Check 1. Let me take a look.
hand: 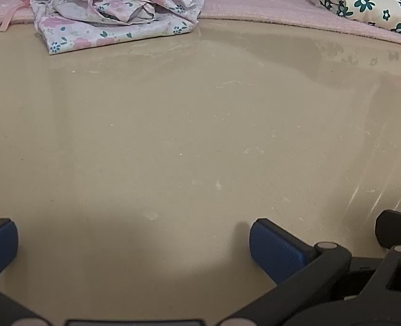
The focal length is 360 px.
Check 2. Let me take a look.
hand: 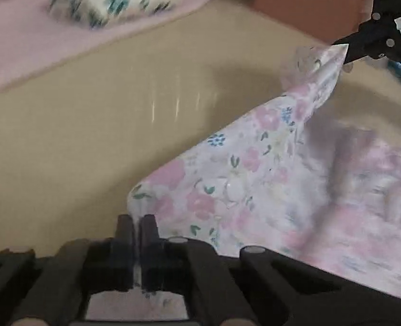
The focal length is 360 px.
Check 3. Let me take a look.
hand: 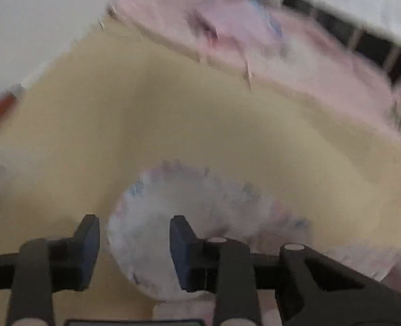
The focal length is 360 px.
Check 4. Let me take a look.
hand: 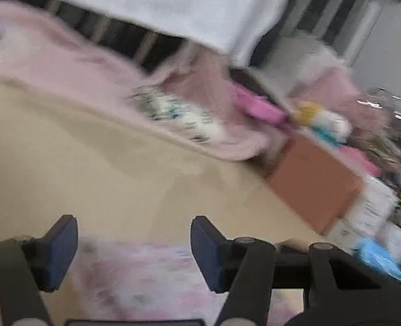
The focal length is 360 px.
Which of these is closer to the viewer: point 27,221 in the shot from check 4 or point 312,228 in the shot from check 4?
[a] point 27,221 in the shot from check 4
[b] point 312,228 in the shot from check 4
[a] point 27,221 in the shot from check 4
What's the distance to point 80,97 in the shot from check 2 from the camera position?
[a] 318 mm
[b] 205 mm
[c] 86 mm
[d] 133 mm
[a] 318 mm
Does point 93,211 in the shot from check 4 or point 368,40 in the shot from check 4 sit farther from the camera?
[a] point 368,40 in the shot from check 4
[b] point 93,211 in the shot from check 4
[a] point 368,40 in the shot from check 4
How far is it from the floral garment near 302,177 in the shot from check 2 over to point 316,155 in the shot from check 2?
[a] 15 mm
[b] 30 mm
[b] 30 mm
